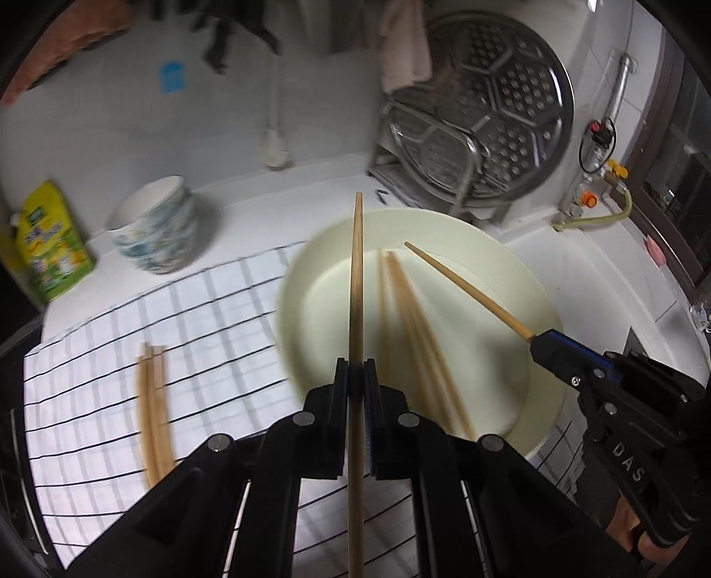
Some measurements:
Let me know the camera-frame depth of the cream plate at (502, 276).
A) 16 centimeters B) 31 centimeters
B
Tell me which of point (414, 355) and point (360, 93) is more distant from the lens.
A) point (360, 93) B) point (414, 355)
A
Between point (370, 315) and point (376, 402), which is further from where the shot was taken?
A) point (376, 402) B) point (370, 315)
B
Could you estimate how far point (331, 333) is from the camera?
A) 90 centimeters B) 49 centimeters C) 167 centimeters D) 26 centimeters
D
